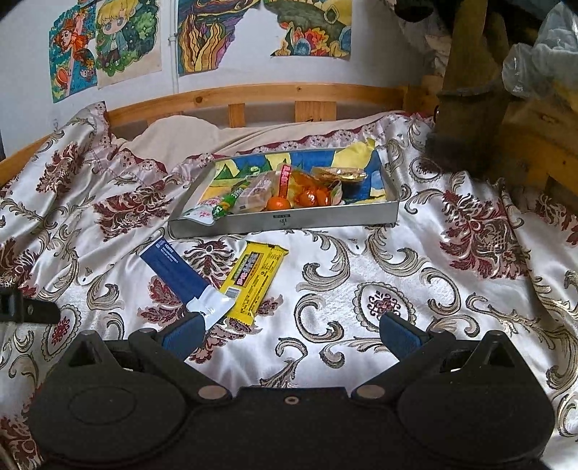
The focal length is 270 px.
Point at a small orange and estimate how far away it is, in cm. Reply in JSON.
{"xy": [275, 203], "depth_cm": 36.8}
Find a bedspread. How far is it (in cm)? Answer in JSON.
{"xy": [466, 261], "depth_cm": 30.2}
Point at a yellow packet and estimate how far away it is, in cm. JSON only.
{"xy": [247, 283], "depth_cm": 29.8}
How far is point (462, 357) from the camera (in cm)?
7.3
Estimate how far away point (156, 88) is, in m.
0.64
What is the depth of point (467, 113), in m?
0.32
